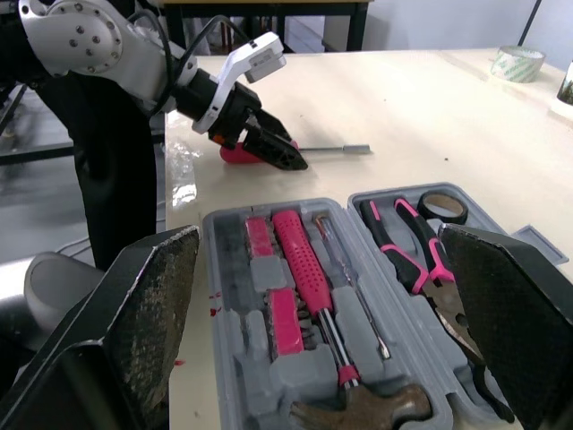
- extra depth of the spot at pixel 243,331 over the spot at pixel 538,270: 15 cm.
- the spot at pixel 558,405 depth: 6 cm.
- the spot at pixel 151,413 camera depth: 7 cm.
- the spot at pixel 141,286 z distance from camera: 6 cm.
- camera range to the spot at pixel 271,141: 35 cm.
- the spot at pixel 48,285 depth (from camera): 33 cm.
